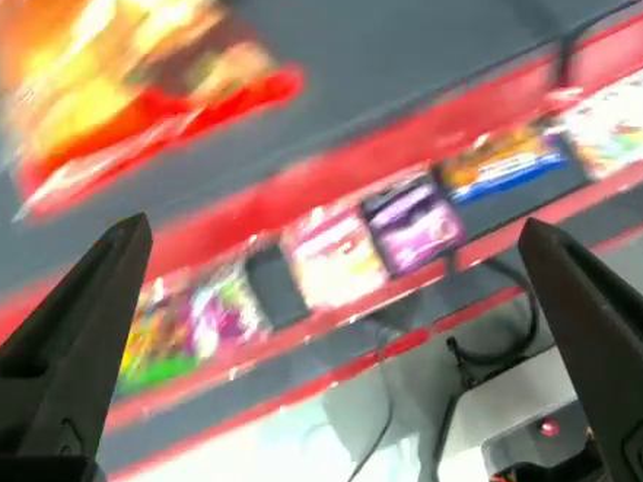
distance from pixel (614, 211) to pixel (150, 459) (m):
1.19
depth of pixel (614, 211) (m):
1.12
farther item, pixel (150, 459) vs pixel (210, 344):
pixel (150, 459)
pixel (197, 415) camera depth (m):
1.05
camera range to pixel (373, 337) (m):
1.05
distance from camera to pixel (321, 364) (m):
1.05
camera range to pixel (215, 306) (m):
0.67
